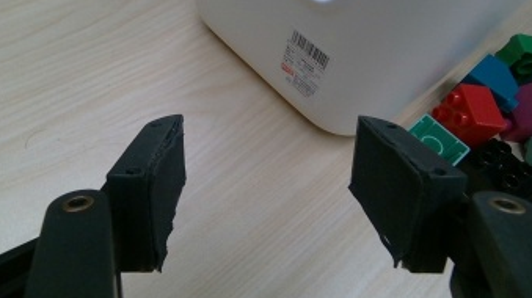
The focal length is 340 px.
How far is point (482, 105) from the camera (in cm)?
20.4
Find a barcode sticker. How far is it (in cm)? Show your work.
Position in the image: (305, 61)
Edge pixels: (284, 52), (321, 77)
Apparent span = sqrt((321 - 284)^2 + (77 - 52)^2) = 45 px
True span: about 2.5 cm
Depth = focal length * true span / apparent span = 340 * 2.5 / 45 = 18.9 cm
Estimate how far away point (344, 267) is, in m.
0.174
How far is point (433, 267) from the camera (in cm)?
7.5
